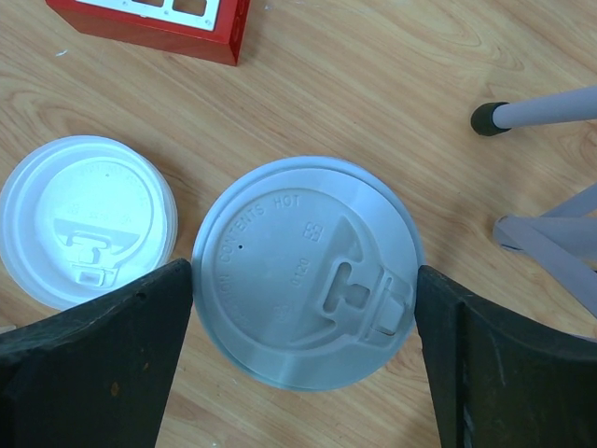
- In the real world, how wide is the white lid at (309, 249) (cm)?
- ~7.7 cm.
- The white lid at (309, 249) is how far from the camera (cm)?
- ~13.6 cm.
